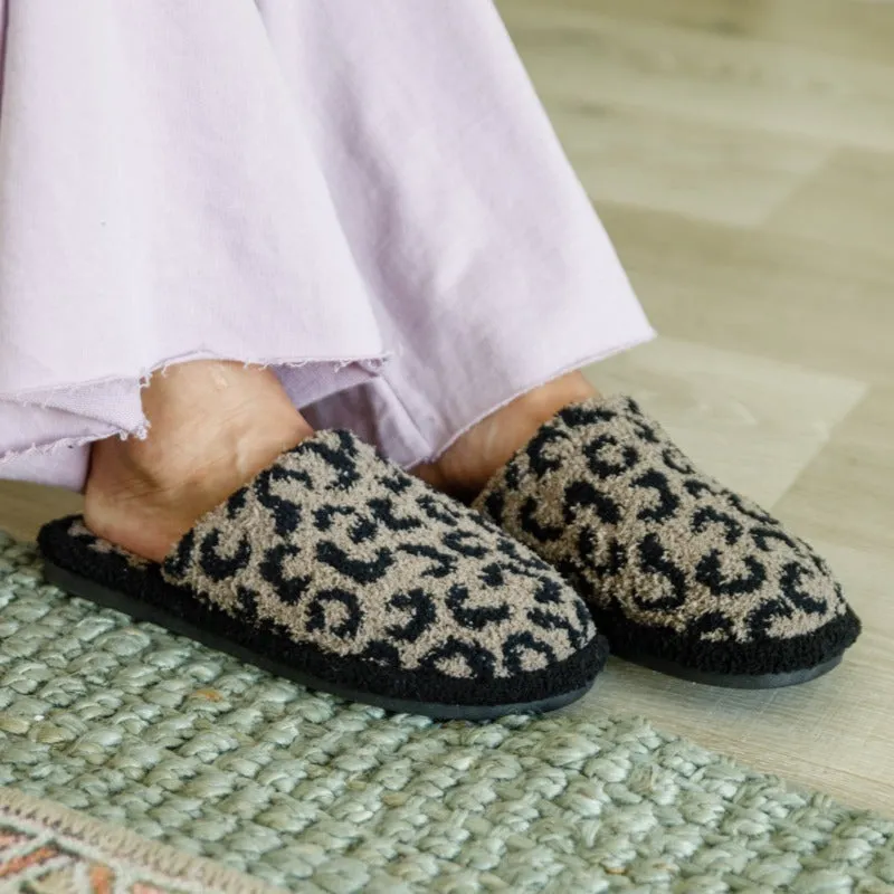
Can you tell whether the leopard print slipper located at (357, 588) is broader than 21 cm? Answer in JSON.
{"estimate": false}
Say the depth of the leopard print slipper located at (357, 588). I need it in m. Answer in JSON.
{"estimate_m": 1.004}
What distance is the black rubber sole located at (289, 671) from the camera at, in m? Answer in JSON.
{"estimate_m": 1.025}
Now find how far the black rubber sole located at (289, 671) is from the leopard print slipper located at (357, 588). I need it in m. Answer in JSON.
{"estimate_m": 0.052}
